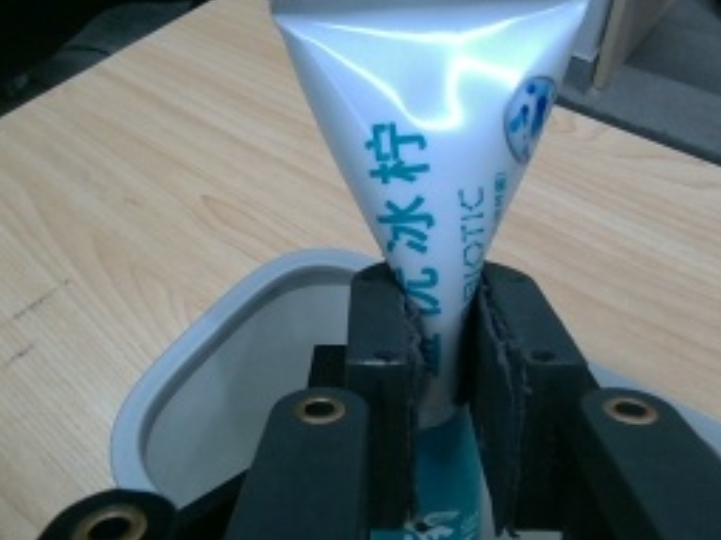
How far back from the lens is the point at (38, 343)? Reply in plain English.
From where the picture was taken, the point at (38, 343) is about 0.279 metres away.
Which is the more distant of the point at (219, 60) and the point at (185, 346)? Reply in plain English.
From the camera's viewpoint, the farther of the point at (219, 60) and the point at (185, 346) is the point at (219, 60).
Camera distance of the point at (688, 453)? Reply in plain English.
The range from the camera to the point at (688, 453) is 0.061 metres.
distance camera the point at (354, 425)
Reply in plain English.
The z-distance from the camera to the point at (354, 425) is 0.067 metres.
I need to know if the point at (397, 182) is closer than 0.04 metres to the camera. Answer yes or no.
no
